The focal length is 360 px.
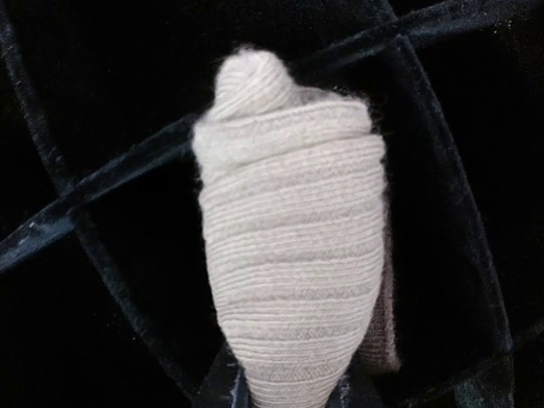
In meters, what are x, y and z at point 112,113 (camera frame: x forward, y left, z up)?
(0.106, 0.052, 0.030)

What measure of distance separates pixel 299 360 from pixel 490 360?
5.7 centimetres

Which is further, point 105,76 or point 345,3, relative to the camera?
point 105,76

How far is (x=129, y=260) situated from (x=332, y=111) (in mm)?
56

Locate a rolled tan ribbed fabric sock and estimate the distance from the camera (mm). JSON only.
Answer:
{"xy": [292, 265], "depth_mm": 63}

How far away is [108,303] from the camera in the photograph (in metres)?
0.124

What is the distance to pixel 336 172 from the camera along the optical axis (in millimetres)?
62

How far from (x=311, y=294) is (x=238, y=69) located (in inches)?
1.72

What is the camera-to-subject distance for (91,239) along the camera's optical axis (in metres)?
0.071

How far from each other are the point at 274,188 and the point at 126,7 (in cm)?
9.7

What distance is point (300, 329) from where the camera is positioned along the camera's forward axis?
6.4cm

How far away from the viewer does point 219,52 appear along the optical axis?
0.109m

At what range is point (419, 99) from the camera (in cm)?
6.5

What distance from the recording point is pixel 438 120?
6.5 centimetres

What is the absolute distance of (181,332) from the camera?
0.274 feet

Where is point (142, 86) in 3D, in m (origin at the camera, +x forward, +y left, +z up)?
(0.110, 0.043, 0.039)
